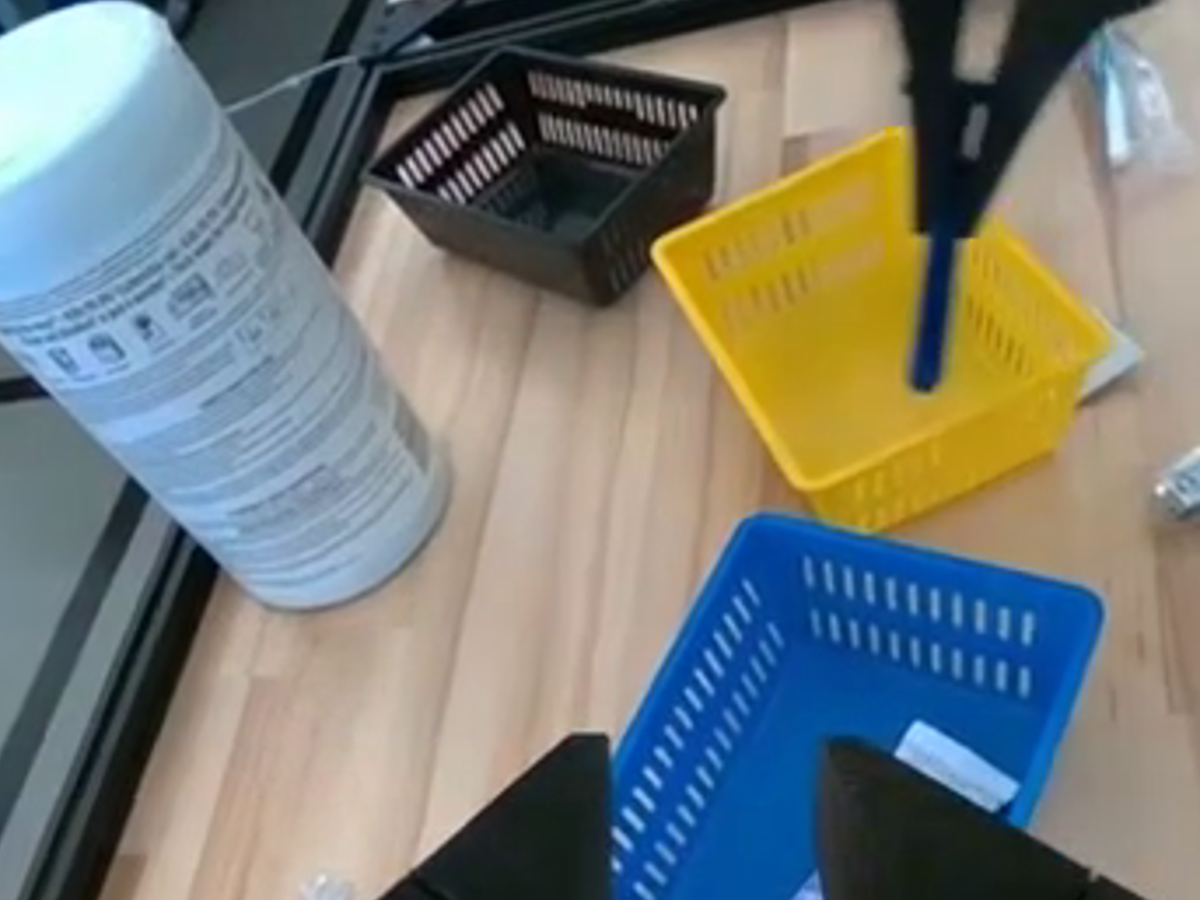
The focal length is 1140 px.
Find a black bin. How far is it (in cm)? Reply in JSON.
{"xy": [547, 169], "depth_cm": 60.9}
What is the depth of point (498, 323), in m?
0.551
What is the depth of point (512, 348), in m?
0.537
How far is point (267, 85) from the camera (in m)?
2.624
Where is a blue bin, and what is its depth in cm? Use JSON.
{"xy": [858, 635], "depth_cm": 37.9}
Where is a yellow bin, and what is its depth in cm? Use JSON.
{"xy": [788, 271], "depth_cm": 46.5}
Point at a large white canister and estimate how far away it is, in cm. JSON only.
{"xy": [64, 183], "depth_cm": 32.2}
